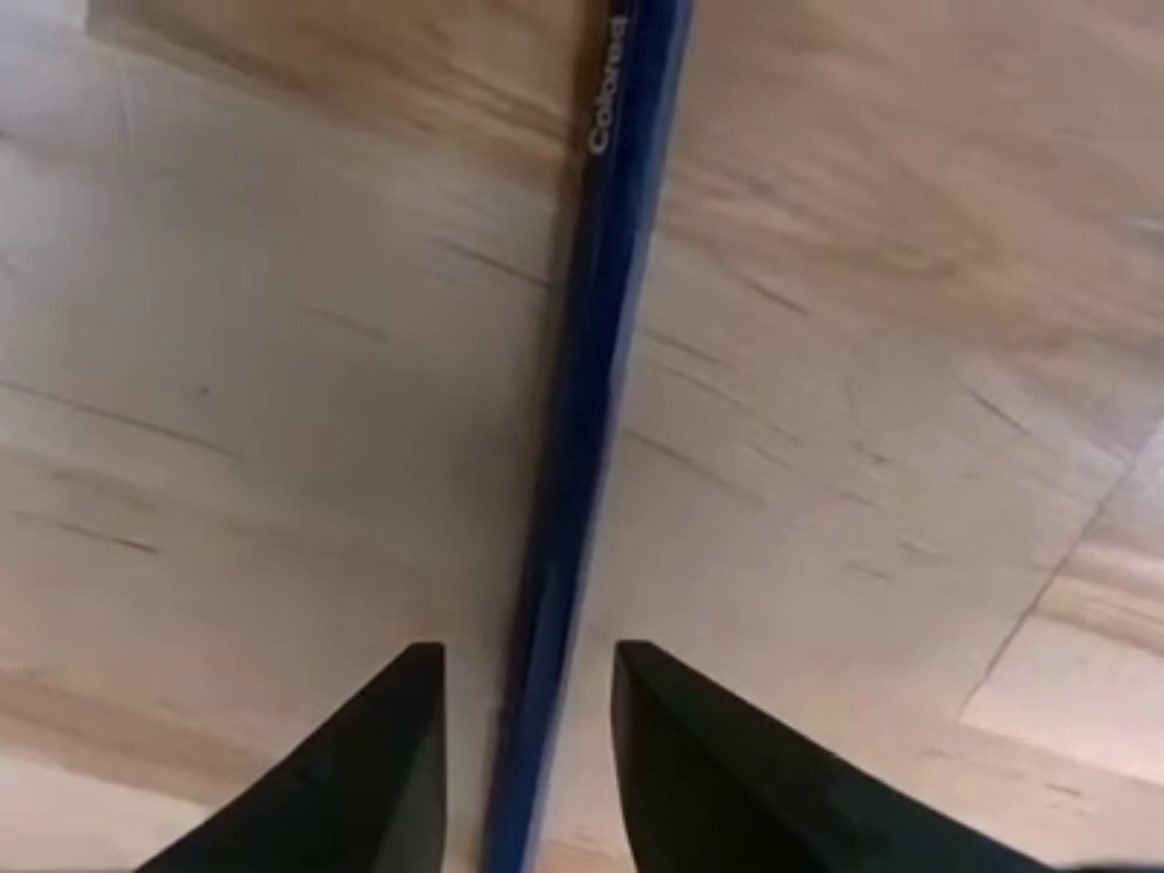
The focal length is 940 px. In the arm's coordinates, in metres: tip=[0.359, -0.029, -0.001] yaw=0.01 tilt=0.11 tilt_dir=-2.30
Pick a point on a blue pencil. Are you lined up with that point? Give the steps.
Blue pencil: at (643, 44)
Spot straight below the gripper: (541, 653)
Offset right in the picture: about 0.007 m
Offset up in the picture: about 0.067 m
Picture right, in the arm's axes = (cos(yaw), sin(yaw)) = (cos(0.01), sin(0.01)) = (1.000, 0.010)
Picture up, in the arm's axes = (-sin(yaw), cos(yaw)) = (-0.010, 1.000)
Move = offset right * picture right + offset up * picture up = 0.007 * (1.000, 0.010) + 0.067 * (-0.010, 1.000) = (0.006, 0.067) m
New position = tip + move = (0.359, -0.029) + (0.006, 0.067) = (0.365, 0.038) m
Distance to move = sqrt(0.006^2 + 0.067^2) = 0.067 m
Lined up (within 0.02 m)? 0.067 >= 0.02, so no
